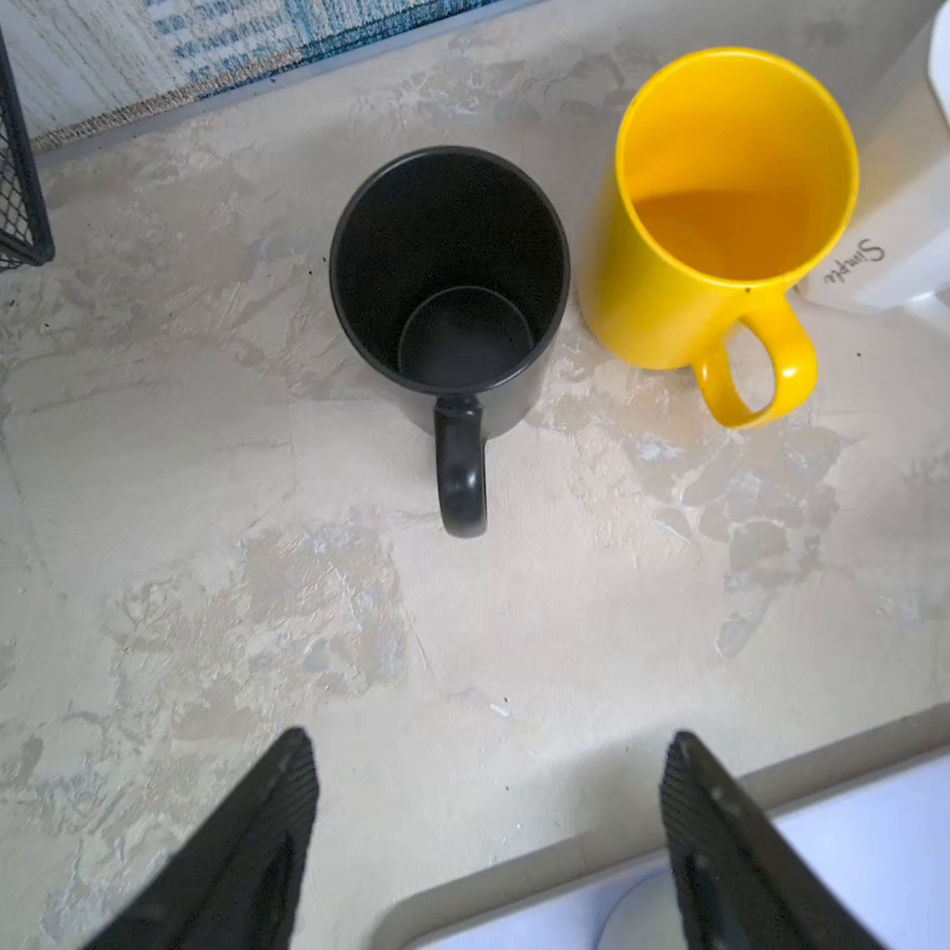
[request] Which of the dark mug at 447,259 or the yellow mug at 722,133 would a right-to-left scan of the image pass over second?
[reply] The dark mug
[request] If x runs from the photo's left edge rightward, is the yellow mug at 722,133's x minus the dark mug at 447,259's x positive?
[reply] Yes
